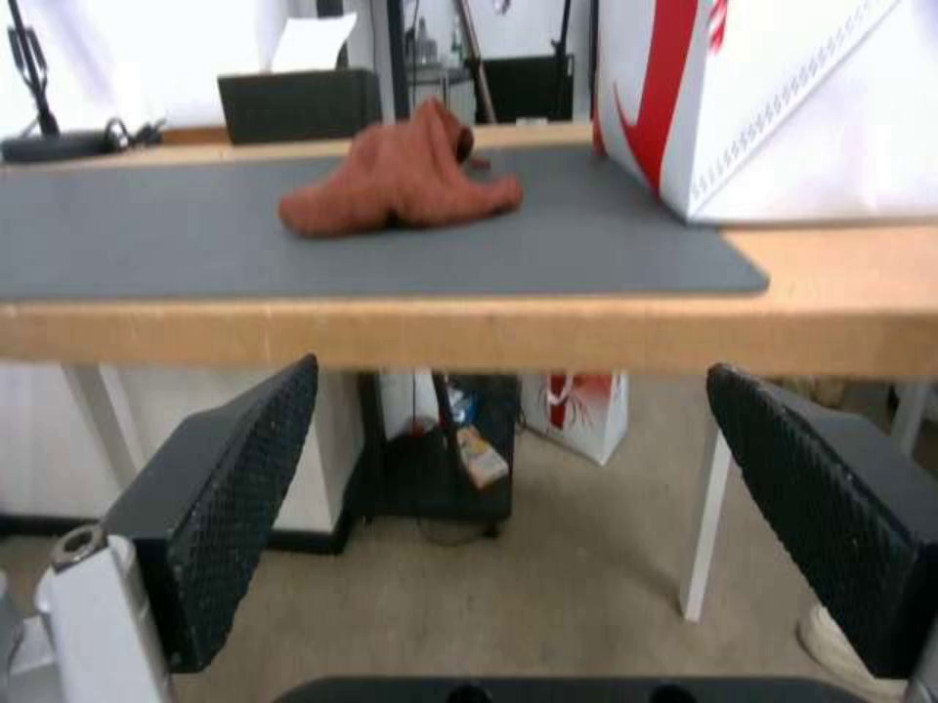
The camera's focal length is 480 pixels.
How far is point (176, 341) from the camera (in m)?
0.226
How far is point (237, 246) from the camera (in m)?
0.291
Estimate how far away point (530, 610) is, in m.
1.065
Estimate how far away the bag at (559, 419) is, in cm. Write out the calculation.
Actual span ≈ 32.3 cm
Opposite edges: (524, 419), (626, 419)
Apparent span = 626 − 524 = 102 px
Distance from the camera = focal length × actual span / apparent span = 480 × 32.3 / 102 = 152.0 cm
